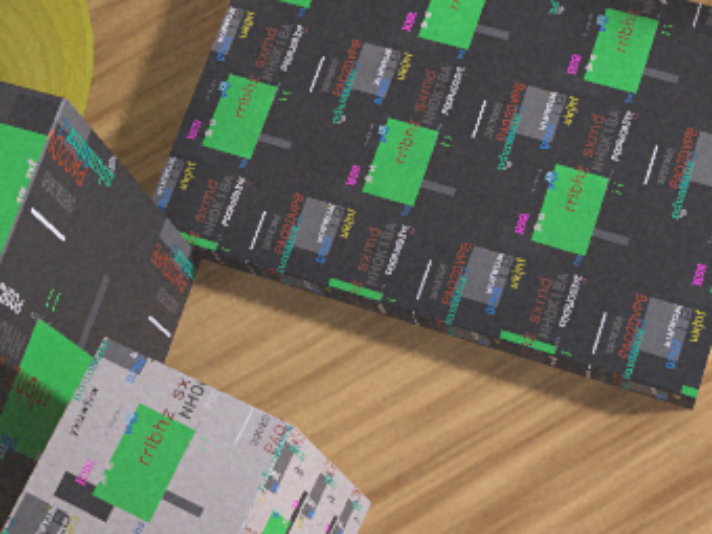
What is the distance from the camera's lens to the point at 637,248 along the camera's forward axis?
62.0 cm

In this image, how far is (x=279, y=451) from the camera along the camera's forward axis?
0.456 meters

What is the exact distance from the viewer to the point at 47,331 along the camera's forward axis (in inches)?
20.72

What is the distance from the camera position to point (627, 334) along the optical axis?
2.003 ft

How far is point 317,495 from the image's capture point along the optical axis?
526 millimetres

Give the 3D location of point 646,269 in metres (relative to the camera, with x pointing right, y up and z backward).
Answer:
(0.118, -0.001, -0.617)

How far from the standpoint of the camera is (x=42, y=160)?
486mm

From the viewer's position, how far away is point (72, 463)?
1.521 ft

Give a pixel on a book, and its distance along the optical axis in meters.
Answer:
(480, 147), 0.641 meters

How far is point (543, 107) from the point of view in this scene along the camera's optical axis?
642mm
